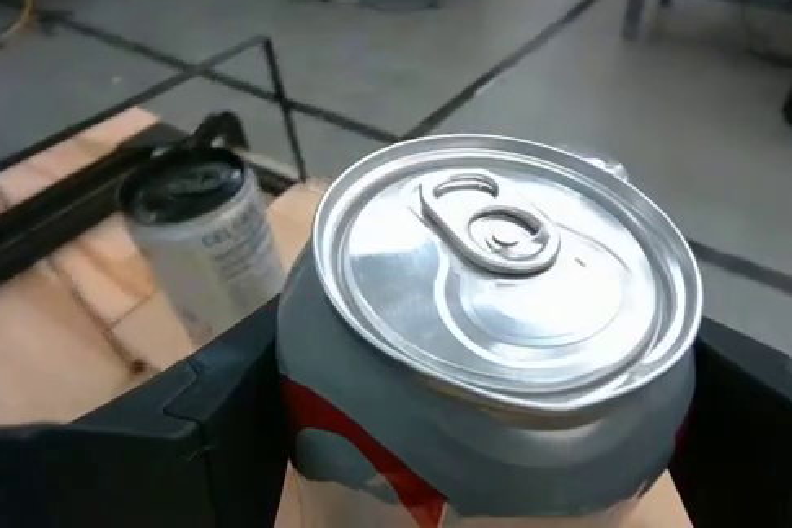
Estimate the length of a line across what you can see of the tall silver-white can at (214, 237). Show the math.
Actual span ≈ 5.3 cm
Opposite edges: (152, 269), (267, 212)
Span in the image = √((267 − 152)² + (269 − 212)²) = 128 px
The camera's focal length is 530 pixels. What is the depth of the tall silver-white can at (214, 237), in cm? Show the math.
Depth = focal length × actual span / span in the image = 530 × 5.3 / 128 = 21.9 cm
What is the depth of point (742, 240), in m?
1.601
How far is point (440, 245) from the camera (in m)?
0.077
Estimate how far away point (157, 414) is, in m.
0.060
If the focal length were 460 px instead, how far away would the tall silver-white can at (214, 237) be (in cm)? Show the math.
Depth = focal length × actual span / span in the image = 460 × 5.3 / 128 = 19.0 cm
